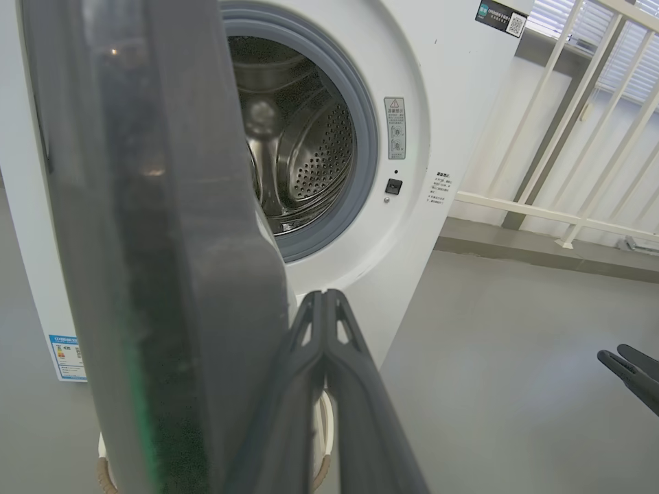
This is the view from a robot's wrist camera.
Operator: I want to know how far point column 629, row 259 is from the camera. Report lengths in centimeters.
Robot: ~165.7 cm
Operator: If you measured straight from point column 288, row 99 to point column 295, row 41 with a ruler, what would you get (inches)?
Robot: ~11.7 in
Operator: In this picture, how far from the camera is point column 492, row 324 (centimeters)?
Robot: ~102.5 cm
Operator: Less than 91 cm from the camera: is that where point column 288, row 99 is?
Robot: yes
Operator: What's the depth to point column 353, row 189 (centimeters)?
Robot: ~46.6 cm
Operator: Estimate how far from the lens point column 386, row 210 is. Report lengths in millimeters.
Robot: ~490 mm
